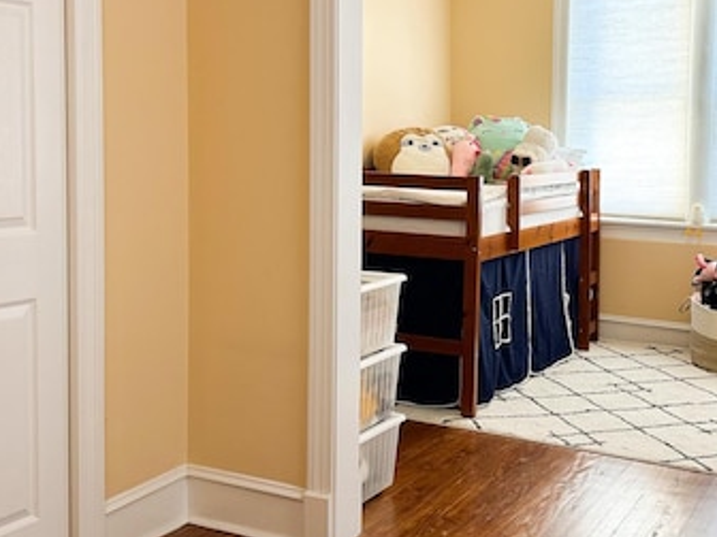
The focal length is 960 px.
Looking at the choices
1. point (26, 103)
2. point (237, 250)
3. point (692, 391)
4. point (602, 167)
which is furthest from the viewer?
point (602, 167)

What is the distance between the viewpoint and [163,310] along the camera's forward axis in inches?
116

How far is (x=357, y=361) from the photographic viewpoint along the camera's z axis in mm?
2913

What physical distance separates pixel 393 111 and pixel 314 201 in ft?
9.39

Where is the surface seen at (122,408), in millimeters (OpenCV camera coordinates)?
(-666, 395, 2827)

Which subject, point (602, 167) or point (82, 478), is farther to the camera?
point (602, 167)

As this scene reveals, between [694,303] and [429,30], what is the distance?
2.29 metres

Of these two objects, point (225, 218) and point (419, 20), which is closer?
point (225, 218)

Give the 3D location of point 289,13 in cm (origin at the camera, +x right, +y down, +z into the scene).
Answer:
(-20, -73, 274)

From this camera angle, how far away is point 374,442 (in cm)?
320

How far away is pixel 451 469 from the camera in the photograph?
139 inches

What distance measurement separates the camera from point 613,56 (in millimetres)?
5577

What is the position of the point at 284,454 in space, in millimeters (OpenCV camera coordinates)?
(-214, 549, 2906)

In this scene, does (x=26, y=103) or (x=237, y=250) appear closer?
(x=26, y=103)

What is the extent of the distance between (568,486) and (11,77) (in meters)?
2.19

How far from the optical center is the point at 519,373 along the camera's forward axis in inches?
185

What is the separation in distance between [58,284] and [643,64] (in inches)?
157

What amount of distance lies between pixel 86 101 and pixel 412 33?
3386 millimetres

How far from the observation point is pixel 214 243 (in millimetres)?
2959

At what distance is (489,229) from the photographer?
427 cm

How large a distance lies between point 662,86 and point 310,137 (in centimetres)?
338

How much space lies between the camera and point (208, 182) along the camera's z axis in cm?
294

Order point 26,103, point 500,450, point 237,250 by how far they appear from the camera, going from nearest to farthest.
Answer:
1. point 26,103
2. point 237,250
3. point 500,450
